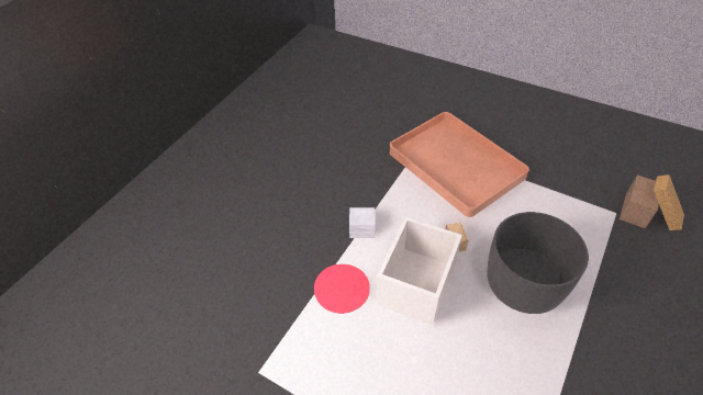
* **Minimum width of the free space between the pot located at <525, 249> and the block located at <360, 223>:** 21.0 cm
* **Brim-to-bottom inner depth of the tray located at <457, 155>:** 2.3 cm
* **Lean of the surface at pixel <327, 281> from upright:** 90 deg
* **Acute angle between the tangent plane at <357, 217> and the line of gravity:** 90 deg
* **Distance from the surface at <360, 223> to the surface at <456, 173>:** 26.2 cm
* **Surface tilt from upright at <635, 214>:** 0 deg
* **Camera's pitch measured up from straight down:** 41 deg
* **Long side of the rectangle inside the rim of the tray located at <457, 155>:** 24.1 cm
